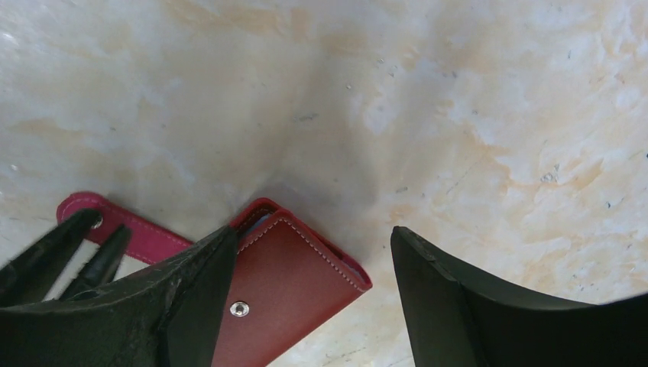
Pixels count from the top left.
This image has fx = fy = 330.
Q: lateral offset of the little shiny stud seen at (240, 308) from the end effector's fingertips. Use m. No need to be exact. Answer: 0.04 meters left
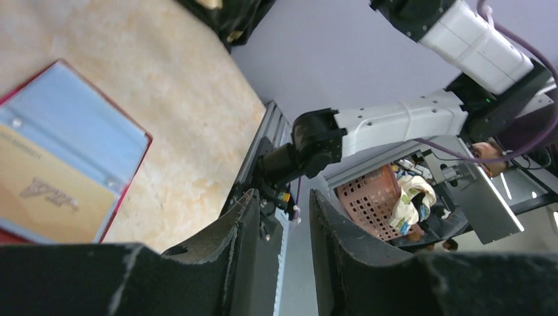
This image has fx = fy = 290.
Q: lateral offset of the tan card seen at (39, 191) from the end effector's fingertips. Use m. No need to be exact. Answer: 0.16 meters left
